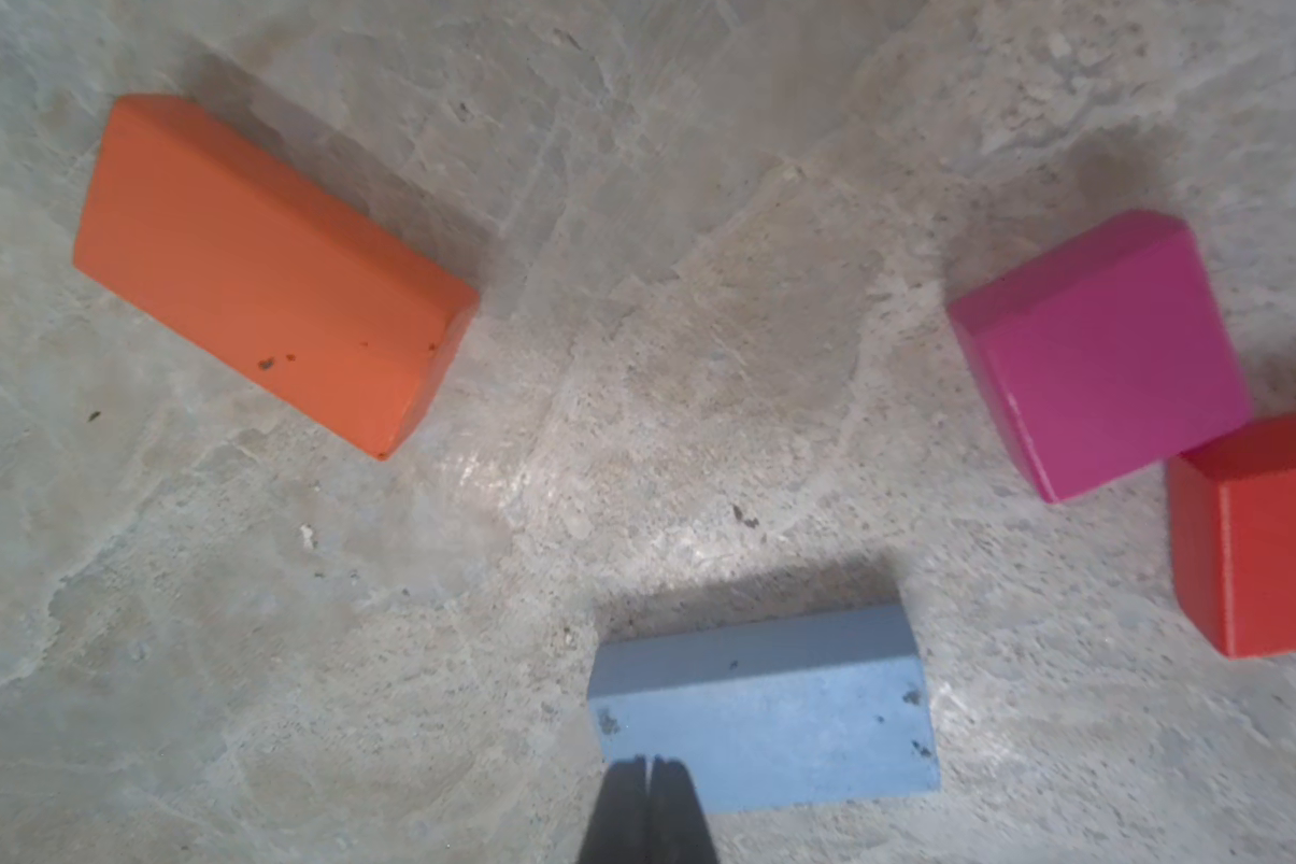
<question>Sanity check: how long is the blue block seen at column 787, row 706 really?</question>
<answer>Roughly 5.9 centimeters at its longest.</answer>
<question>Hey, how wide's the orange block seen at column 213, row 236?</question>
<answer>Roughly 3.1 centimeters.</answer>
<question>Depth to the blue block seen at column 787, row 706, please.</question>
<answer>That's 12.9 centimeters.</answer>
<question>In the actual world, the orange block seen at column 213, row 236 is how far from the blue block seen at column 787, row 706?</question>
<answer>Around 12.1 centimeters.</answer>
